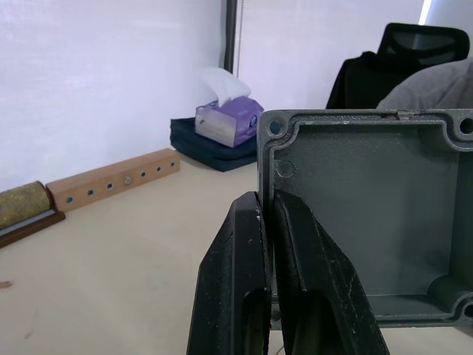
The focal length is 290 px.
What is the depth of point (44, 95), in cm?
62.1
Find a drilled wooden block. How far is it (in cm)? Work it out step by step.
Pixel: (111, 180)
Edge pixels: (54, 198), (179, 157)
Size in the image = sqrt((179 - 54)^2 + (198 - 157)^2) = 132 px
Actual size: about 20.1 cm
Distance = focal length * actual size / size in the image = 290 * 20.1 / 132 = 44.2 cm
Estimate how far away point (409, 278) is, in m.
0.11
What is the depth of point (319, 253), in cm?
6.4
